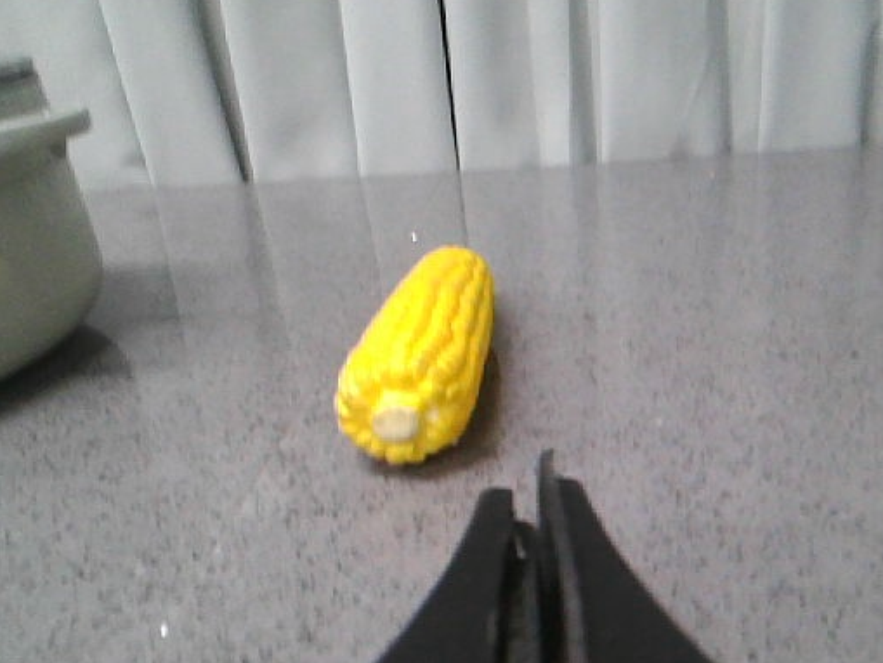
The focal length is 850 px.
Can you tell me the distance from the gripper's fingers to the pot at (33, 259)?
Roughly 35 centimetres

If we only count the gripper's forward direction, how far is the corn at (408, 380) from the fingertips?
Roughly 17 centimetres

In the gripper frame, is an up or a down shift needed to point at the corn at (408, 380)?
Down

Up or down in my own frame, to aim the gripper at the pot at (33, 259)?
Down

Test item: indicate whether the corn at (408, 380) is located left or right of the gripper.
Left

